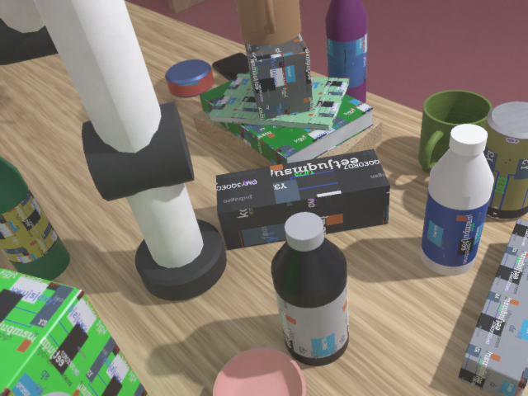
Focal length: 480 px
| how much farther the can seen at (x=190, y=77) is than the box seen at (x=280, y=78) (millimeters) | 231 |
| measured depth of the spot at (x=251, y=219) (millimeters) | 553 |
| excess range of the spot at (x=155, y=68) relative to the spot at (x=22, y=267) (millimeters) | 411 |
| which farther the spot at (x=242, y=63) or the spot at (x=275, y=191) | spot at (x=242, y=63) |
